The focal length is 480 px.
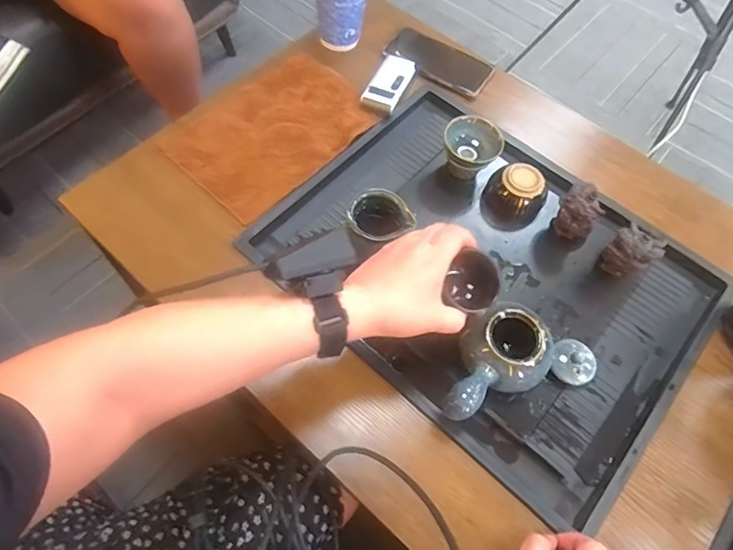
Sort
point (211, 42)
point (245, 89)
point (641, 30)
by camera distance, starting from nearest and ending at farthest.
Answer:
point (245, 89), point (211, 42), point (641, 30)

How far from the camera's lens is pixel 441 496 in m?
0.469

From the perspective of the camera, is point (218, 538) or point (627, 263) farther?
point (627, 263)

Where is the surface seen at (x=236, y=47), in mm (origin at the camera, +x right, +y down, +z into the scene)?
(-407, -711, 1472)

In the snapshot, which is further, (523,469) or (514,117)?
(514,117)

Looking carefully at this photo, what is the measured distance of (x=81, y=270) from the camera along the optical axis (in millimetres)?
1092

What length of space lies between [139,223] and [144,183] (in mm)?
57

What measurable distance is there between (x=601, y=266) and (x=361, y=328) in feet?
1.187

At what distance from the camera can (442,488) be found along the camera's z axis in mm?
472

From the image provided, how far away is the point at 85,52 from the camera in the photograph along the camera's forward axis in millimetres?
975

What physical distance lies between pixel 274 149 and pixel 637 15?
156.2cm

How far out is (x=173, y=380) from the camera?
30.8 cm

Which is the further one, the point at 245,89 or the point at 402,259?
the point at 245,89

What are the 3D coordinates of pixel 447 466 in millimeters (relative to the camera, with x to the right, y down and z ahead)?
(80, 191, 482)

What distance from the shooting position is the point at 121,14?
32.65 inches

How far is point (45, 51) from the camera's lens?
35.99 inches

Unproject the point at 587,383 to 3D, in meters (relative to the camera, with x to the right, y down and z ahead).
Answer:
(0.236, 0.116, 0.528)

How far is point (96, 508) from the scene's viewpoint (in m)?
0.597

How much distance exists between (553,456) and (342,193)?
1.268 feet

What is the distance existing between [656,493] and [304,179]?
516 mm

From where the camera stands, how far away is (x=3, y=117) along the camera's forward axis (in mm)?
900

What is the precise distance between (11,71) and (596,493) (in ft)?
3.620

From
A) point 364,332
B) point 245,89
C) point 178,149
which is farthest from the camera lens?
point 245,89
